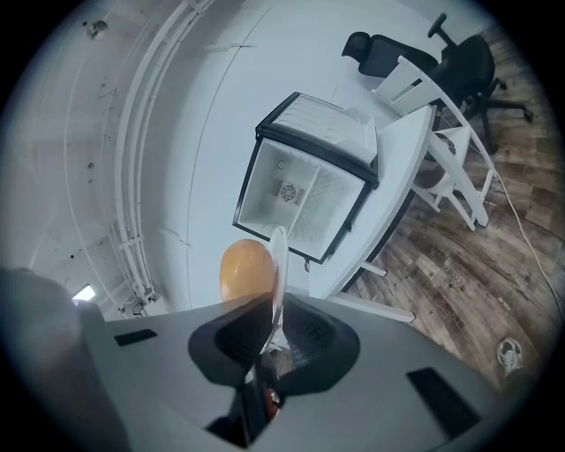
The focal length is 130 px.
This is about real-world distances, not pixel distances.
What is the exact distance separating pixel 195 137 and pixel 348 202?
1.525 metres

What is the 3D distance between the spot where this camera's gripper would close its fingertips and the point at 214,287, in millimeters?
2135

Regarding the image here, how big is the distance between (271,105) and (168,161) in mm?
1334

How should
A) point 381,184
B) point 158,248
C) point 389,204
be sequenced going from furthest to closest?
point 158,248
point 381,184
point 389,204

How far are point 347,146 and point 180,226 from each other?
1.946 meters

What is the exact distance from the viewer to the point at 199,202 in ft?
4.413

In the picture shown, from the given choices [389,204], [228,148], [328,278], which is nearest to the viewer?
[389,204]

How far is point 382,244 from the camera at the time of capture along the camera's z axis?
1.078m

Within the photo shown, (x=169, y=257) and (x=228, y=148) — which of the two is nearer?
(x=228, y=148)

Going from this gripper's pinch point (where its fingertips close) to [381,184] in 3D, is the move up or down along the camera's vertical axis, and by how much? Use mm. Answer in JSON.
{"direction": "up", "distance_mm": 198}

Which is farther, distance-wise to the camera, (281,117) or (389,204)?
(281,117)

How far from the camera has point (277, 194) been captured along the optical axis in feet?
2.304

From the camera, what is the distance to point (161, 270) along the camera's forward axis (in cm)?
202.5

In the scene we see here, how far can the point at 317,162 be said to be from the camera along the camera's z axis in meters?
0.475

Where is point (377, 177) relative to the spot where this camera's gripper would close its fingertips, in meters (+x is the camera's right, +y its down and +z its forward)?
(0.332, -0.223, 0.272)

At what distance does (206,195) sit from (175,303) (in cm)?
292.6

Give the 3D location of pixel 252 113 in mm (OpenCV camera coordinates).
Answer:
(-252, -989, 938)

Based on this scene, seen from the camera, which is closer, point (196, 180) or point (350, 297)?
point (350, 297)

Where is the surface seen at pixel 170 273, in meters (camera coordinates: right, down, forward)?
(-2.024, 0.843, 1.974)

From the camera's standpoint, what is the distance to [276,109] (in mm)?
427

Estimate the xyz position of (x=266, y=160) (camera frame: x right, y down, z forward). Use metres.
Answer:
(-0.063, -0.285, 0.530)

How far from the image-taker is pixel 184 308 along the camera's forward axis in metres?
2.378

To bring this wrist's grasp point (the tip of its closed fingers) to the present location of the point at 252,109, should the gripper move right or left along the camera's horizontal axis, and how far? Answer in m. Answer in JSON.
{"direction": "left", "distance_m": 0.245}

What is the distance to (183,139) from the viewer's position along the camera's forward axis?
3.588 ft

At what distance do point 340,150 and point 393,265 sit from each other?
41.16 inches

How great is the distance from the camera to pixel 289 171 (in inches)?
25.57

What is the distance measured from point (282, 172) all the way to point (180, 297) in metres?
3.179
